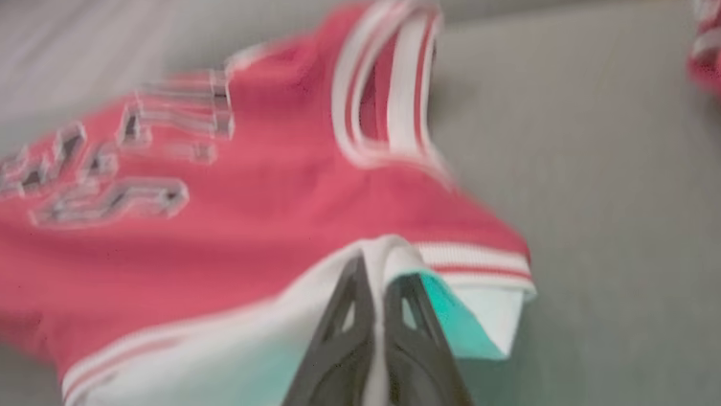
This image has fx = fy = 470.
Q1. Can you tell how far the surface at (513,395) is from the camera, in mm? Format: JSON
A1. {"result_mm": 154}

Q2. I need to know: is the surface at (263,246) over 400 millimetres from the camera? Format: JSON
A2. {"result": false}

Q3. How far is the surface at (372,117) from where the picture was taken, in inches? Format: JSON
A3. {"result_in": 10.2}

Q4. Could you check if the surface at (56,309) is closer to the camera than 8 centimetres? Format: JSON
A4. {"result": false}

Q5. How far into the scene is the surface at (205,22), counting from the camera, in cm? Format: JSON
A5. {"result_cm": 55.7}

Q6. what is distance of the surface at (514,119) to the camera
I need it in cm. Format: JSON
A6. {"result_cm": 25.7}

